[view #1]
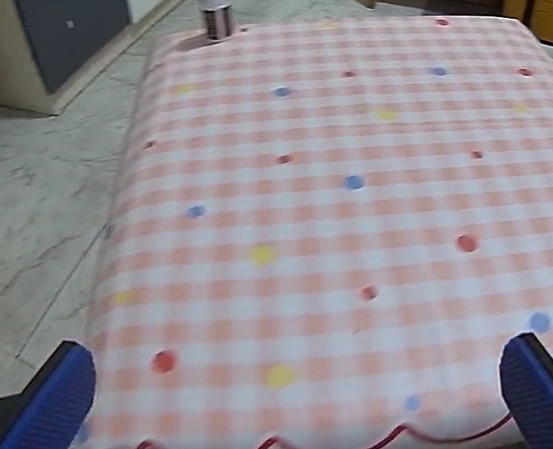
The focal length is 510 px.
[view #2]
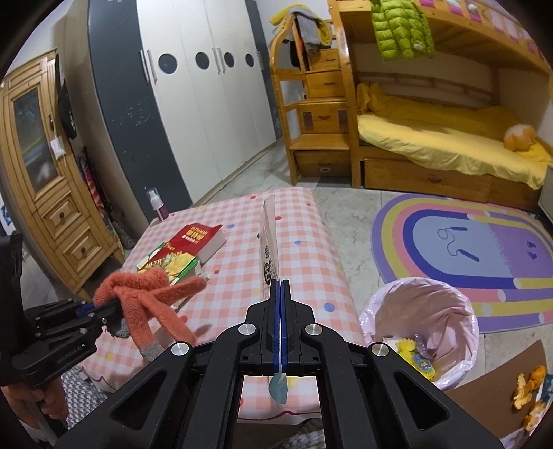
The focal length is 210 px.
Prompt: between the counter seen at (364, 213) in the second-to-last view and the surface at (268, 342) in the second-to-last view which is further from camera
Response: The farther one is the counter seen at (364, 213) in the second-to-last view.

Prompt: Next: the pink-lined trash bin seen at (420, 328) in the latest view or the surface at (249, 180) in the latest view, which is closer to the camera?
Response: The pink-lined trash bin seen at (420, 328) in the latest view is in front.

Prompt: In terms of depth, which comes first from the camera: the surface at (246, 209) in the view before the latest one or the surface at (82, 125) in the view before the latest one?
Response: The surface at (246, 209) in the view before the latest one sits closer.

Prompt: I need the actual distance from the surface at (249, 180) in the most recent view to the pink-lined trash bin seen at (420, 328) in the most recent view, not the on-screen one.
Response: Estimated: 1618 millimetres.

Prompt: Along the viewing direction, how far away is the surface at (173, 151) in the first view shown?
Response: The depth is 422 millimetres.

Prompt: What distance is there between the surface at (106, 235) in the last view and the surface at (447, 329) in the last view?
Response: Estimated: 1582 millimetres.

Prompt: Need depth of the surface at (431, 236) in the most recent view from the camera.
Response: It's about 840 millimetres away.

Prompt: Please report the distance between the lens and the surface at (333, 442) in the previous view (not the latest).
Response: Depth: 259 millimetres.

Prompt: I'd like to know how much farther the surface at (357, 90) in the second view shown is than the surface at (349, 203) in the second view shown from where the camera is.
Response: 320 millimetres.

